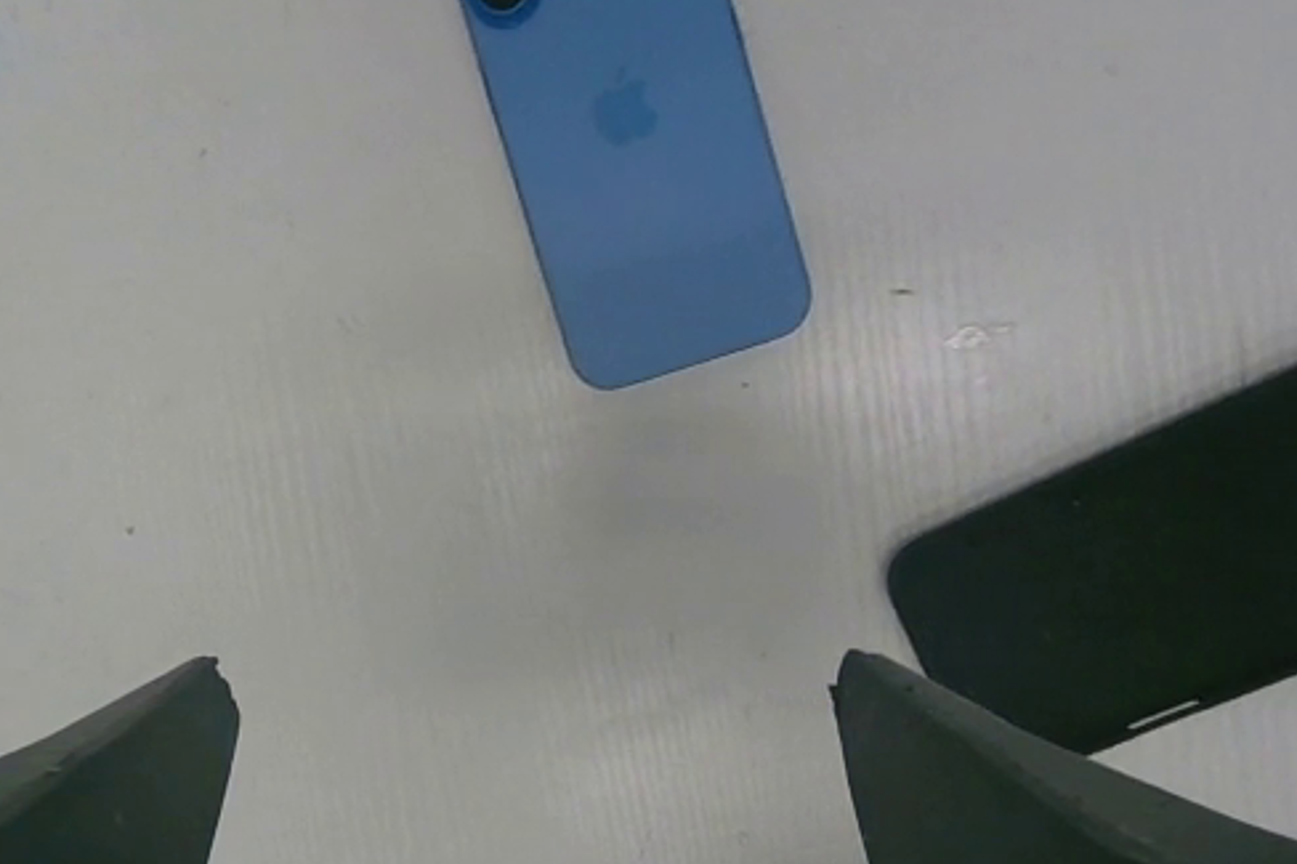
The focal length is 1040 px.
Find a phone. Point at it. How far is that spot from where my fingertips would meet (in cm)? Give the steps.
Where the fingertips would meet: at (533, 676), depth ≈ 14.9 cm
Phone: at (596, 6), depth ≈ 28.4 cm
Ahead = object depth - fingertip depth = 28.4 - 14.9 = 13.5 cm
Right of the fingertips ≈ 1.6 cm
Down from the fingertips ≈ -16.8 cm
Distance = √(ahead² + right² + down²) = √(13.5² + 1.6² + (-16.8)²) = 21.6 cm
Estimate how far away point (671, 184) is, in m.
0.29
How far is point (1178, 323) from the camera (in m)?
0.28
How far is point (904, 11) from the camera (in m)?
0.28
